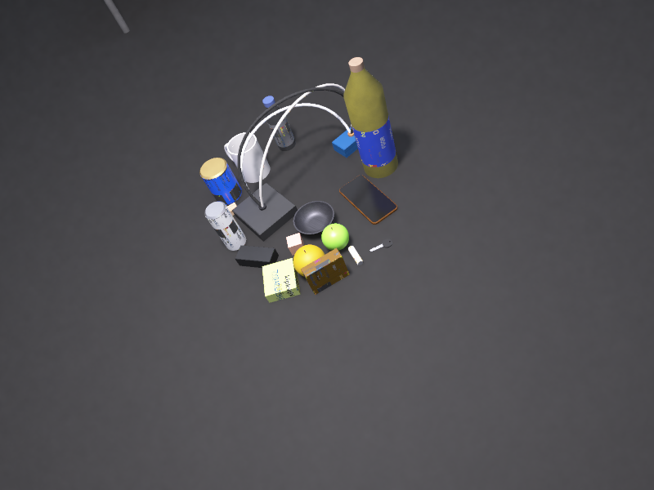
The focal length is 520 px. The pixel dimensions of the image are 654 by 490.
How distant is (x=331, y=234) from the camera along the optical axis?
116.8 cm

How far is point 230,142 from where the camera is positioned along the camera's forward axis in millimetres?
1370

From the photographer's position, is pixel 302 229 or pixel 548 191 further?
pixel 302 229

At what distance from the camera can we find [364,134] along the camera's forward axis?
47.08 inches

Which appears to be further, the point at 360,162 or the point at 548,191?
the point at 360,162

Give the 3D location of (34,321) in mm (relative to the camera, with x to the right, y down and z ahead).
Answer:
(-736, 192, 1319)

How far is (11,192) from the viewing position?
1673 millimetres

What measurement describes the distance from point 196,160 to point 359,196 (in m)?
0.540

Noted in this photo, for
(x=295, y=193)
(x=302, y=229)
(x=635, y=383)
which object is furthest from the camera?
(x=295, y=193)

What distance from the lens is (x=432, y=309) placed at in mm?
1062

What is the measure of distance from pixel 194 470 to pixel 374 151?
78.1cm

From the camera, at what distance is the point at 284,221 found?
4.231ft

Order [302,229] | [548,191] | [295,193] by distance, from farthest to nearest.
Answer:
[295,193] > [302,229] > [548,191]

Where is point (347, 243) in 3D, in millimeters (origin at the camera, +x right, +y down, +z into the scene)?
(48, -3, 1213)

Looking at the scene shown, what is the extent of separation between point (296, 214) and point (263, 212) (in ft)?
0.287

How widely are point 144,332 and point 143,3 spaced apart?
1.650 metres

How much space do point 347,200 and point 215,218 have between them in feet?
1.064

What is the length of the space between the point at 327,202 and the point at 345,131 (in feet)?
0.712

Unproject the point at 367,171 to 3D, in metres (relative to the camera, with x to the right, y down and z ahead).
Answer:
(0.101, -0.185, 1.308)

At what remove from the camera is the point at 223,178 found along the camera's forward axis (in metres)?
1.316

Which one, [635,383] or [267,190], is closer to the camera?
[635,383]

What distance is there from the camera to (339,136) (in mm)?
1385

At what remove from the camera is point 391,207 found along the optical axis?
1.232 meters
